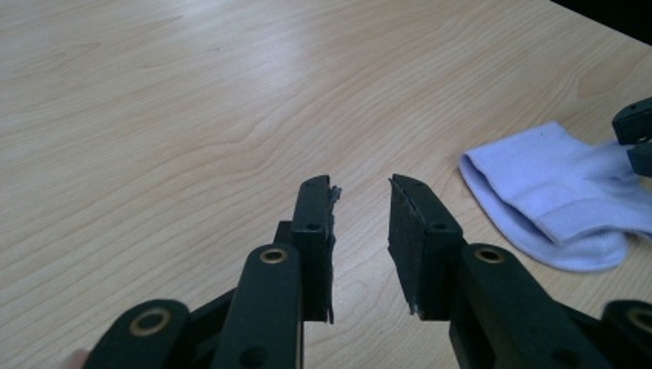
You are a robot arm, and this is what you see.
measured depth of point (208,245):
17.4 centimetres
camera depth of point (36,308):
15.3 centimetres
point (392,172) camera distance:
20.6 centimetres
point (200,214)/point (160,131) closer to camera:
point (200,214)
sensor-to-point (388,200) distance:
19.3 centimetres
real distance point (160,131) to point (208,245):
9.1 centimetres
lens-to-point (460,320) distance:
7.1 centimetres
measured distance point (460,320) to point (388,200):
12.4 centimetres
